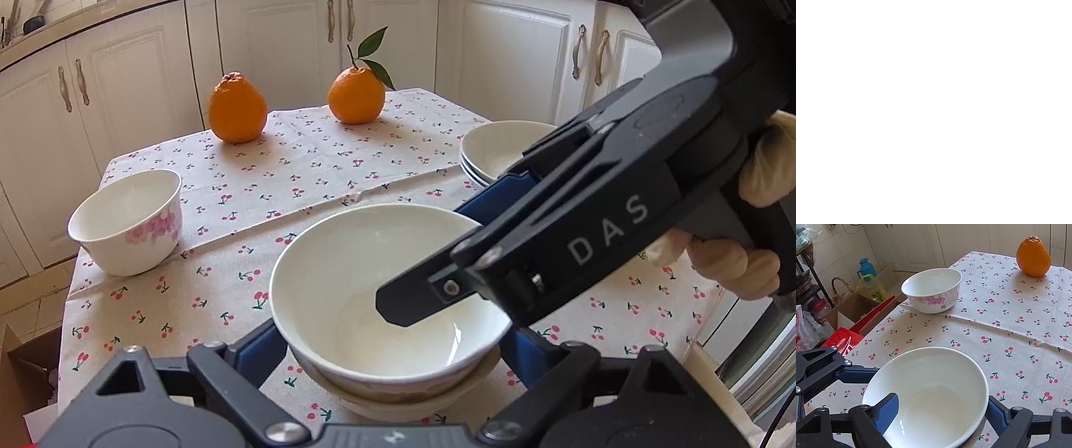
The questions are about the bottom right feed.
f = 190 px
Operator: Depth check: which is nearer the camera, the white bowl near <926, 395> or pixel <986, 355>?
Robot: the white bowl near <926, 395>
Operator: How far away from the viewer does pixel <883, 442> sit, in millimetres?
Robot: It's 60mm away.
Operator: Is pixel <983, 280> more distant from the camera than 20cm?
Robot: Yes
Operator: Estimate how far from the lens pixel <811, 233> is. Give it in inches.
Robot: I'd say 35.8in.
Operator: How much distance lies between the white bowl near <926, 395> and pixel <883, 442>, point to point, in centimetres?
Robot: Roughly 11.0cm.
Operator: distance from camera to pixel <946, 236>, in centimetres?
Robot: Estimated at 121.1cm.
